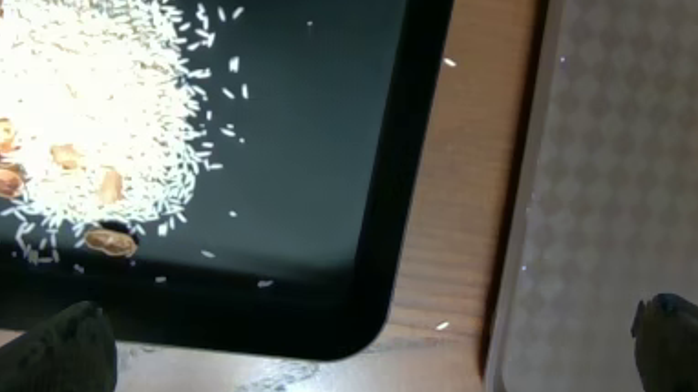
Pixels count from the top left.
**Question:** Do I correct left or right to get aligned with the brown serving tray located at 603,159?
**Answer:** Right

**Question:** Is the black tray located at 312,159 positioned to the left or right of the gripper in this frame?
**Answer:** Left

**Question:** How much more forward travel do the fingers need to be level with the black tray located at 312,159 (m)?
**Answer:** 0.172 meters

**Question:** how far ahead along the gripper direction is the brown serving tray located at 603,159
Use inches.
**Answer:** 7.7 inches

